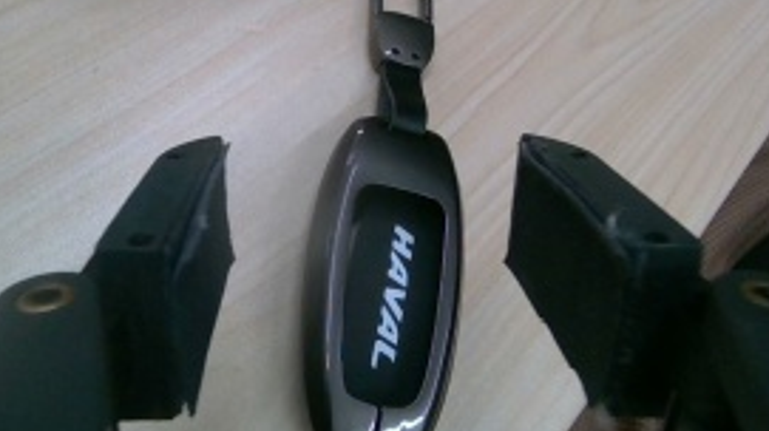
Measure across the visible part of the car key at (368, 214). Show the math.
Physical size ≈ 3.9 cm
Edge pixels: (316, 209), (460, 225)
Apparent size = √((460 - 316)² + (225 - 209)²) = 145 px
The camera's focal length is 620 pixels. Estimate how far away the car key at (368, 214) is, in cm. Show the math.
Depth = focal length × physical size / apparent size = 620 × 3.9 / 145 = 16.7 cm
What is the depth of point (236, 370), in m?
0.154
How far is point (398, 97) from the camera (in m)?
0.181
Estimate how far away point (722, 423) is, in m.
0.064
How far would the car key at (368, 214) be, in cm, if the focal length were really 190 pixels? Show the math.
Depth = focal length × physical size / apparent size = 190 × 3.9 / 145 = 5.1 cm
